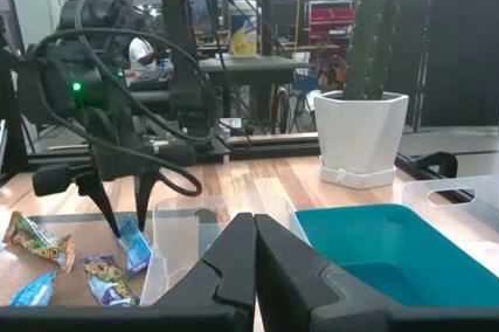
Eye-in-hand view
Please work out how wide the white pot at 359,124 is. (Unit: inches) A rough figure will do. 5 inches
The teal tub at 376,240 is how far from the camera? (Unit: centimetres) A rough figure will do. 41 centimetres
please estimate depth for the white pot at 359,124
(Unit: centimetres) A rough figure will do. 59 centimetres
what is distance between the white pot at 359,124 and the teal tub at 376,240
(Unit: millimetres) 236 millimetres
